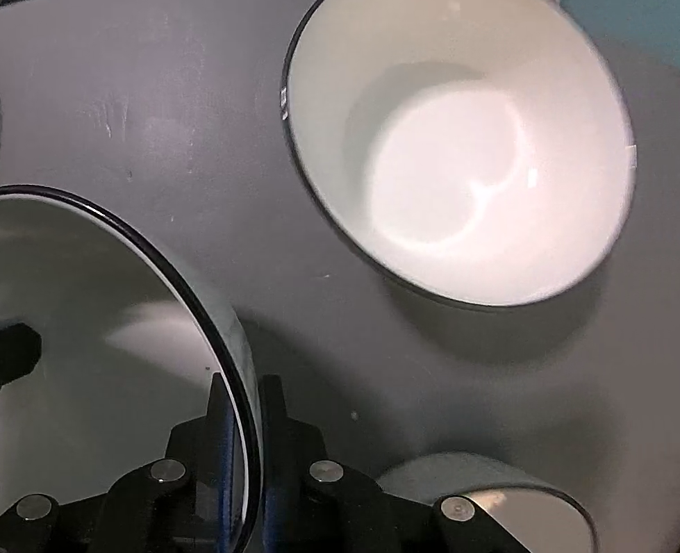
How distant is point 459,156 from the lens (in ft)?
0.53

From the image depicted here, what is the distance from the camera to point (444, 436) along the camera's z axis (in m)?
0.17

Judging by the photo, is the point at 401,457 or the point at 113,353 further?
the point at 401,457

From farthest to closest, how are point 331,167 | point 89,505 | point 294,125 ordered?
1. point 331,167
2. point 294,125
3. point 89,505

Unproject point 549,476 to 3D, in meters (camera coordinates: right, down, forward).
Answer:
(0.105, 0.091, 0.171)

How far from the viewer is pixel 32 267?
10.8cm

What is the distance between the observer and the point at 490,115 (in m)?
0.16

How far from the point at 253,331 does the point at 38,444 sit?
3.75 inches

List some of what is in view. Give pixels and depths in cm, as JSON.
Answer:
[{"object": "deep bowl", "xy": [462, 144], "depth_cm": 16.2}]

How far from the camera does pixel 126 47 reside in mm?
167

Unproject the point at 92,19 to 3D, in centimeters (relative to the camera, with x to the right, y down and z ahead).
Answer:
(-12.1, -13.8, 16.7)

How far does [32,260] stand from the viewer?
0.11 m

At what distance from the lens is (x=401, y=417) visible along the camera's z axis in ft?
0.56

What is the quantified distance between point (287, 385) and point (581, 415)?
0.455ft

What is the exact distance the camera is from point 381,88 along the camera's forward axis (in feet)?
0.50

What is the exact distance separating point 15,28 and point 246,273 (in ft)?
0.68

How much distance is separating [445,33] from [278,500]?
0.15 m

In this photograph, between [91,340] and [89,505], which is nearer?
[89,505]
